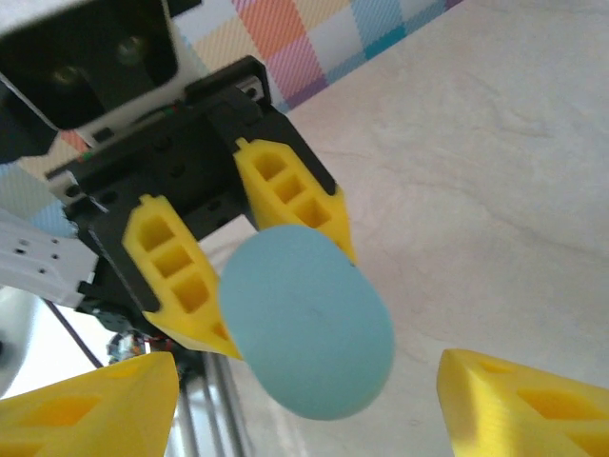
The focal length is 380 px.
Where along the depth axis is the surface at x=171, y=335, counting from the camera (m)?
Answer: 0.125 m or so.
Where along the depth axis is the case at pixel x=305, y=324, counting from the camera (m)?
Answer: 0.099 m or so.
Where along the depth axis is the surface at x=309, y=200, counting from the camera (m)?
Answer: 0.133 m or so.
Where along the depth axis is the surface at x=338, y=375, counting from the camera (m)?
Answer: 0.094 m or so.
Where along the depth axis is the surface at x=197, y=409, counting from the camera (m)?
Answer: 0.432 m or so.
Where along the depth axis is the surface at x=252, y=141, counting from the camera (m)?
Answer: 0.137 m or so.
